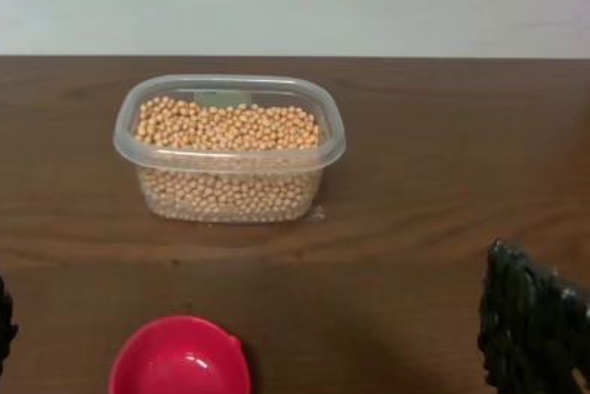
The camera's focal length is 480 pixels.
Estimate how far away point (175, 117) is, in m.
0.37
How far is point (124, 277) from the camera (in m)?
0.31
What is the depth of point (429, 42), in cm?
62.6
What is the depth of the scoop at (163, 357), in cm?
22.5
